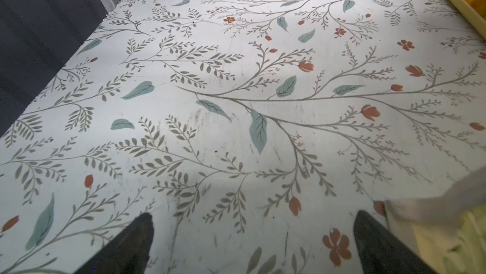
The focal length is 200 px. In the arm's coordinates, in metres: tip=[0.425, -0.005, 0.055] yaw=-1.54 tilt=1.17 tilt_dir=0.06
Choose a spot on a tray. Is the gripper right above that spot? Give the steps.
Tray: at (485, 23)
Going straight down, the gripper lands at: (254, 241)
Error right in the picture ~ 0.249 m
Error up in the picture ~ 0.176 m
Picture right, in the arm's axes = (cos(yaw), sin(yaw)) = (cos(-1.54), sin(-1.54)) = (0.031, -1.000)
Picture up, in the arm's axes = (-sin(yaw), cos(yaw)) = (1.000, 0.031)
Move = error right * picture right + error up * picture up = 0.249 * (0.031, -1.000) + 0.176 * (1.000, 0.031) = (0.184, -0.244) m
Goal = tip + move = (0.425, -0.005) + (0.184, -0.244) = (0.609, -0.249) m
Length of the move = sqrt(0.184**2 + (-0.244)**2) = 0.306 m
Lined up (within 0.02 m)? 0.306 >= 0.02, so no
